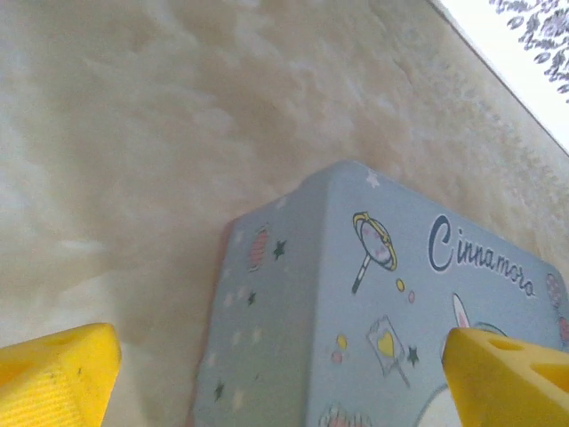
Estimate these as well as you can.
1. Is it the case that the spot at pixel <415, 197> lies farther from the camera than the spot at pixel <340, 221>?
yes
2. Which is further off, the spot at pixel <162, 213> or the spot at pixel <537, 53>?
the spot at pixel <537, 53>
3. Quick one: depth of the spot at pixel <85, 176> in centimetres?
13.6cm
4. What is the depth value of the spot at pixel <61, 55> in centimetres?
14.2cm
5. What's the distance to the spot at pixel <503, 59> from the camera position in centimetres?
39.4cm
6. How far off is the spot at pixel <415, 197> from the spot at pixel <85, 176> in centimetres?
12.6cm
